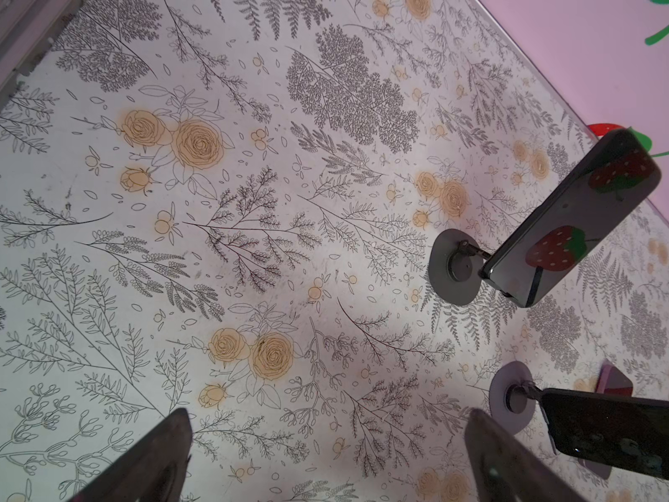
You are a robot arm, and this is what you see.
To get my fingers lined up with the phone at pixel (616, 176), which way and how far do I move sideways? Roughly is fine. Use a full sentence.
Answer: Lining my fingers up with the phone at pixel (616, 176) takes a sideways move of 230 millimeters right.
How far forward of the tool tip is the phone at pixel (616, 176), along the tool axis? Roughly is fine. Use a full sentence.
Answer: Only counting the approach direction, the phone at pixel (616, 176) is forward of the fingertip plane by 168 millimeters.
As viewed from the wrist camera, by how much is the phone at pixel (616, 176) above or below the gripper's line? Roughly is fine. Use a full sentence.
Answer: In the wrist view, the vertical jog that puts the tool tip in line with the phone at pixel (616, 176) is 42 millimeters up.
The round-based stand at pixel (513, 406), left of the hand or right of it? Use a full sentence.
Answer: Relative to my fingers, the round-based stand at pixel (513, 406) is on my right.
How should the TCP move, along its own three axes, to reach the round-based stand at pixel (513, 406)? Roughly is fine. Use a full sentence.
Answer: Measured from the fingertips in the tool frame, the round-based stand at pixel (513, 406) lies 223 millimeters right, 218 millimeters down and 169 millimeters forward.
